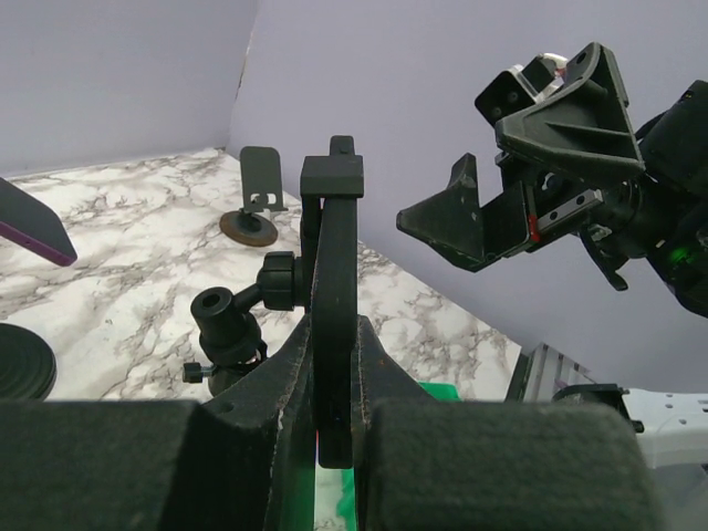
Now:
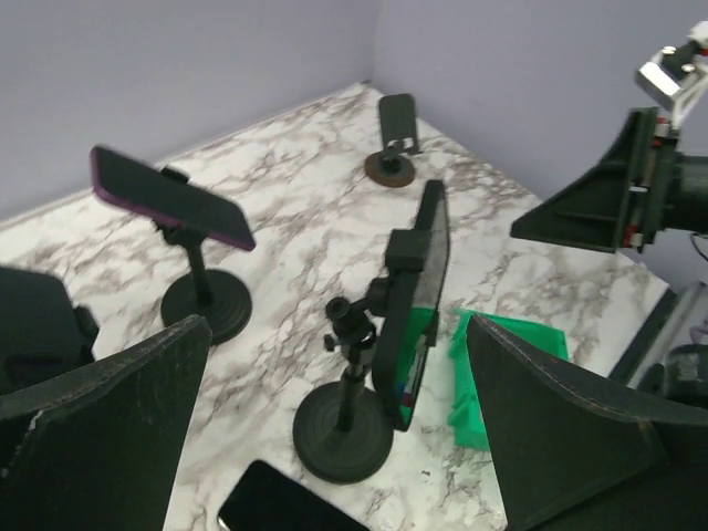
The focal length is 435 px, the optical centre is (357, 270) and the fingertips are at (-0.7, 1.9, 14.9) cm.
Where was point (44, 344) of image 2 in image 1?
out of view
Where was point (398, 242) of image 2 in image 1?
[320, 165]
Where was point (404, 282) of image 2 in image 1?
[337, 212]
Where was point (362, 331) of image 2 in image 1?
[248, 344]
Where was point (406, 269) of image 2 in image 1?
[338, 195]
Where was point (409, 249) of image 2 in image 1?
[339, 170]
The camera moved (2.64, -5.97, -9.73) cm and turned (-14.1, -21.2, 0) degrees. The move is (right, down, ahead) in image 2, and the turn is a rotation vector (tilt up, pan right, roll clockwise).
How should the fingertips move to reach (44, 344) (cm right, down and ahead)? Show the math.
Match in image 1: out of view, so can't triangulate
Depth by eye ≈ 26.9 cm
Right of the camera ≈ -19.6 cm
Down from the camera ≈ 4.6 cm
From the fingertips = (right, down, depth) - fingertips = (-19.6, 4.6, 26.9) - (-0.7, 1.9, 14.9) = (-18.9, 2.7, 12.0) cm
Would closing now pinch that exact spot? no
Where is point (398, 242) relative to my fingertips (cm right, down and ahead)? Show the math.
Match in image 1: (320, 165)
Lens distortion: small
With the camera's turn undone = (320, 165) rotated by (14.1, 21.2, 0) degrees = (490, 34)
Parallax in y = 34 - 242 = -208 px
Pixels from centre = 34 - 270 = -236 px
Depth = (focal length * move down - pixels from centre * move ahead) / parallax = (435 * (-5.97) - (-236) * (-9.73)) / (-208) = (-2596.95 - 2296.28) / (-208) = -4893.23 / (-208) = 23.5 cm
Right of the camera = (x - centre x) * depth / focal length = (398 - 357) * 23.5 / 435 = 2.2 cm
Down from the camera = (y - centre y) * depth / focal length = (242 - 270) * 23.5 / 435 = -1.5 cm
From the fingertips = (right, down, depth) - fingertips = (2.2, -1.5, 23.5) - (-0.7, 1.9, 14.9) = (2.9, -3.4, 8.6) cm
Would closing now pinch that exact spot? no
